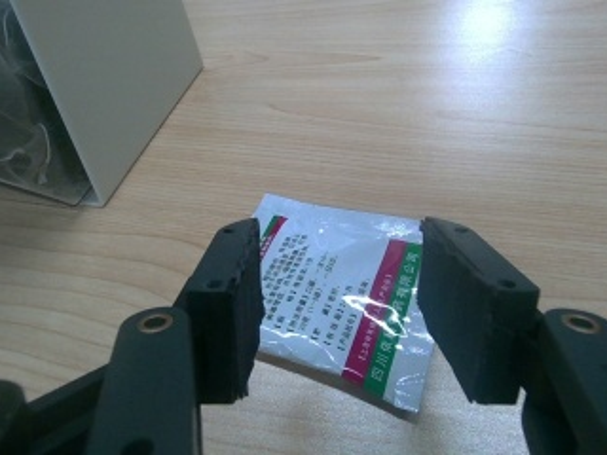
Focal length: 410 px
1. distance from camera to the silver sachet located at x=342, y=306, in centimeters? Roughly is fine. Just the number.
15
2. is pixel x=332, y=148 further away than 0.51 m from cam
Nope
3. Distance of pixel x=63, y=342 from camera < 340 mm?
Yep
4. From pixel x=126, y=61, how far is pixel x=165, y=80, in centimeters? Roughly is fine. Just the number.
3
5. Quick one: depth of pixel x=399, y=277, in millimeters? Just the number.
151
